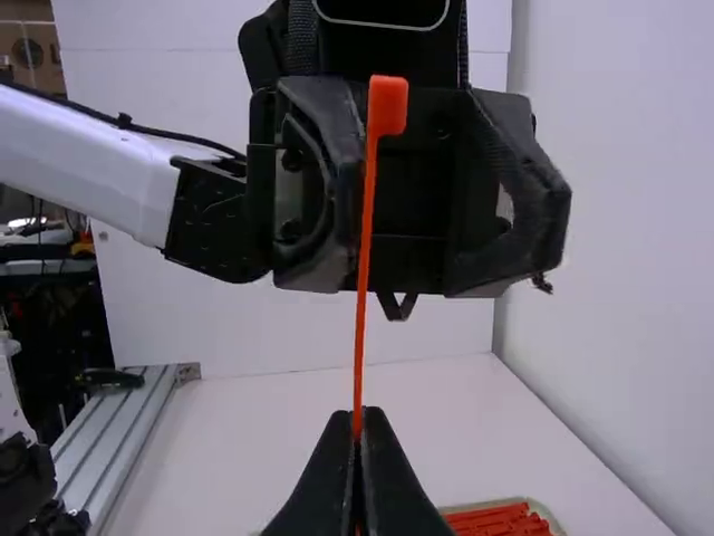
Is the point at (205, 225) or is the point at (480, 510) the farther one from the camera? the point at (480, 510)
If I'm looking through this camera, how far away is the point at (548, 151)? ~30.0 inches
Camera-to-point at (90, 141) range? ~9.4 inches
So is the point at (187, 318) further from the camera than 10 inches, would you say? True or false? true
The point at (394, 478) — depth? ~2.5 inches
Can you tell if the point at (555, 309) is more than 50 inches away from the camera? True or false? false
